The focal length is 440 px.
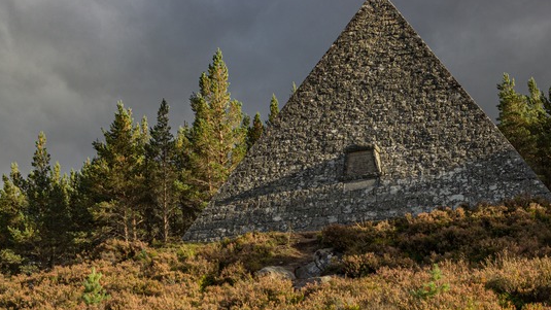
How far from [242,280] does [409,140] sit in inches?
400

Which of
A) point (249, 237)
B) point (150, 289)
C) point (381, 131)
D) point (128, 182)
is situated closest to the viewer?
point (150, 289)

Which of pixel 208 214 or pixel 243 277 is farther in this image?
pixel 208 214

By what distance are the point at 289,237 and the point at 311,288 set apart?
6.07m

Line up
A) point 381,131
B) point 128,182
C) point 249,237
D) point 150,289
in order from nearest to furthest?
1. point 150,289
2. point 249,237
3. point 381,131
4. point 128,182

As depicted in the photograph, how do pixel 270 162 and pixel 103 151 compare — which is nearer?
pixel 270 162

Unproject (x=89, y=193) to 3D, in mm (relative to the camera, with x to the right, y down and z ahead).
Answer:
(-15067, 3093, 35935)

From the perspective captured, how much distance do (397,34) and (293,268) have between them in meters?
13.5

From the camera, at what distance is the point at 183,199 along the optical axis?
36.6 m

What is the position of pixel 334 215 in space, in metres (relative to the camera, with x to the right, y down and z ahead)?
(2.36, 2.45, 17.79)

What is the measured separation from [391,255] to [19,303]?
1048cm

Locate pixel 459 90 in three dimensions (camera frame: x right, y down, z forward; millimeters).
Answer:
(8006, -2811, 19276)

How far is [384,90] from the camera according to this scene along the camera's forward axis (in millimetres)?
20289

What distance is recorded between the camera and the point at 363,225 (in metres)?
16.1

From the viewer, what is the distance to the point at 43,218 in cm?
4151

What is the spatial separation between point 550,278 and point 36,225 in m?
42.8

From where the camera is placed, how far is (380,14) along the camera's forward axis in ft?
73.7

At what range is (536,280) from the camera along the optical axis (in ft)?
27.9

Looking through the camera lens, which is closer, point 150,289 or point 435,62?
point 150,289

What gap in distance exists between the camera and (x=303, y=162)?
1979 centimetres

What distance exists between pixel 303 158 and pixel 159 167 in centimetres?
1768

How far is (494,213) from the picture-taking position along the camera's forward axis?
14.3m

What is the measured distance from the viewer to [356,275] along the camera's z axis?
11.6 m
